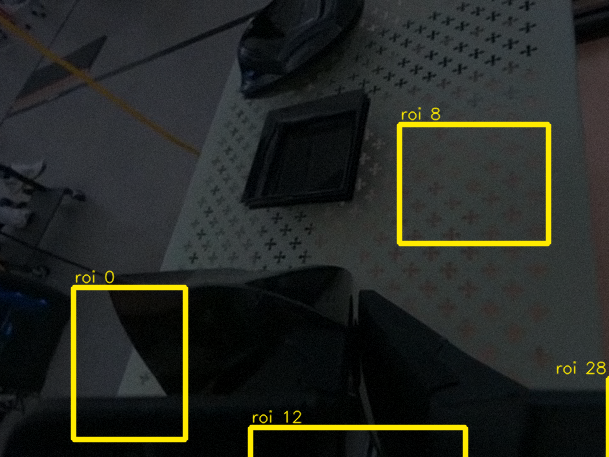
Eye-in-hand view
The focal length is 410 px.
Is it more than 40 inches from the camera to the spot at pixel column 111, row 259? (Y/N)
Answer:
Y
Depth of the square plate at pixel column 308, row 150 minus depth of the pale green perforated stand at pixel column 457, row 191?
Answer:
Approximately 1.7 inches
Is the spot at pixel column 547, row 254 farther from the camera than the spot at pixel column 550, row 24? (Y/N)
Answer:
N
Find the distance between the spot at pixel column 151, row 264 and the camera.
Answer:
Approximately 76.0 inches
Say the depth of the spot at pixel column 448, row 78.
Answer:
Approximately 8.1 inches
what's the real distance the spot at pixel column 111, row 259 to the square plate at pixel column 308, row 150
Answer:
Approximately 85.1 inches
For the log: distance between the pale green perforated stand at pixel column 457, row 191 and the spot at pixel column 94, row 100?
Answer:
Approximately 141.0 inches
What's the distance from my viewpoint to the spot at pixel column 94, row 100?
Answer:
Approximately 125.3 inches
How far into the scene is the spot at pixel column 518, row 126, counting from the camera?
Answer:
Approximately 6.9 inches
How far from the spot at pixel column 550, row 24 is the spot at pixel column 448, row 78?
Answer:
Approximately 1.9 inches
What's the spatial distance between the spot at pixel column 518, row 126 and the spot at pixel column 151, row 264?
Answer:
Approximately 76.6 inches
